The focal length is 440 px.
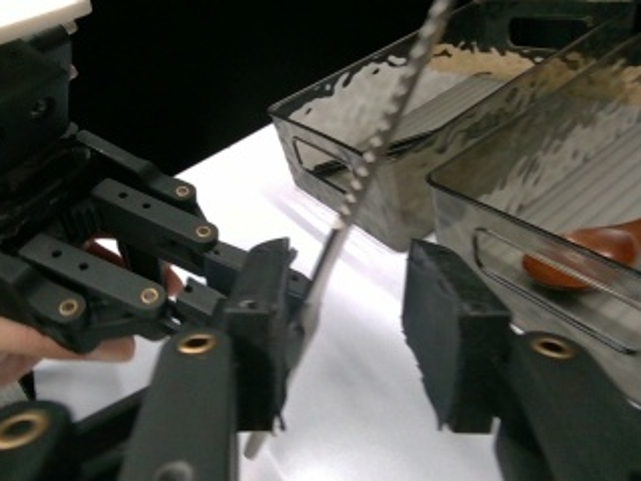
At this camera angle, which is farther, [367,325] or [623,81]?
[623,81]

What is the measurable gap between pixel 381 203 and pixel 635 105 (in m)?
0.214

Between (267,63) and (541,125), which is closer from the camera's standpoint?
(541,125)

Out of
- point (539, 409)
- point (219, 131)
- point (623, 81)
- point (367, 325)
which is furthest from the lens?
point (219, 131)

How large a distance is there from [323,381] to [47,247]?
0.521 feet

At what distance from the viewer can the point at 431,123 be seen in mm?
427

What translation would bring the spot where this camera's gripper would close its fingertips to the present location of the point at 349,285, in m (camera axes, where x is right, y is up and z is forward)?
(0.015, -0.024, 0.182)

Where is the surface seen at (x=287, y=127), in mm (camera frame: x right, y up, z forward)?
(-26, 89, 341)

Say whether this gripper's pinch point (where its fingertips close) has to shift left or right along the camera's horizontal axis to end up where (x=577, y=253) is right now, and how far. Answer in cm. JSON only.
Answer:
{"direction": "right", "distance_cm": 9.5}

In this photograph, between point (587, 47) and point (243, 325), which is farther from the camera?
point (587, 47)

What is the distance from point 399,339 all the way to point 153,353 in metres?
0.166

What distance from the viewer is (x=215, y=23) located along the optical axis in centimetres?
75.1

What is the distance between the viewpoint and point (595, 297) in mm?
238

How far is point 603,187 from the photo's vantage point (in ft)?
0.990

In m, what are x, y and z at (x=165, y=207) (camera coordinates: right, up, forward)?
(-0.059, 0.012, 0.162)

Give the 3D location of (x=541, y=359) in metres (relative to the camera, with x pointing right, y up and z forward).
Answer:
(0.034, -0.019, 0.069)

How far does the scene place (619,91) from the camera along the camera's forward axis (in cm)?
30.9

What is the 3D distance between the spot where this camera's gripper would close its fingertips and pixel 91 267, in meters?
0.084

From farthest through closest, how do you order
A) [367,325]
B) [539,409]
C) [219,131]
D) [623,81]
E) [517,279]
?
[219,131] > [623,81] > [367,325] > [517,279] > [539,409]

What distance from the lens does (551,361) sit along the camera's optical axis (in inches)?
2.69

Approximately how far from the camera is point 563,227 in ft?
0.931

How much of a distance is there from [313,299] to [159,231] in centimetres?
6.3

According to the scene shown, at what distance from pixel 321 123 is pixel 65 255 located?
0.955ft

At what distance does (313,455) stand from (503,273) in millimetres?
139

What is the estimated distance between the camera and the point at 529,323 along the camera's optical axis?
0.226 meters

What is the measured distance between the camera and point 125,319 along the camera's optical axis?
0.441 ft

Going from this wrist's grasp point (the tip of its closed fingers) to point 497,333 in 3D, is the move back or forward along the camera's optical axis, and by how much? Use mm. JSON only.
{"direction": "back", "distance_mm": 39}
